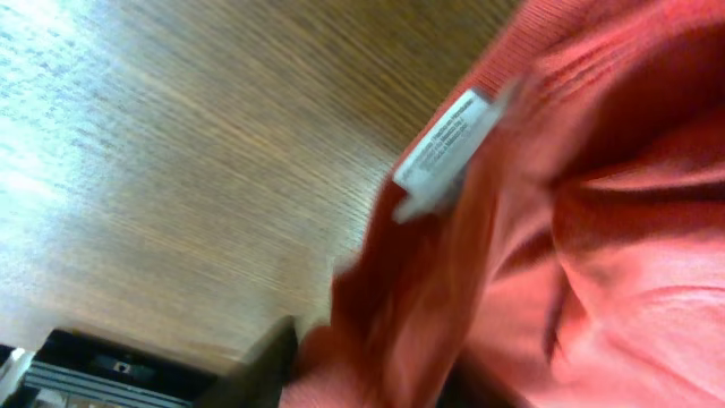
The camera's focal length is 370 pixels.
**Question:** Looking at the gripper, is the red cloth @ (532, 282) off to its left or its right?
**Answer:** right

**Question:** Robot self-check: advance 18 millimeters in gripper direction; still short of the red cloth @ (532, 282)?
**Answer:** yep

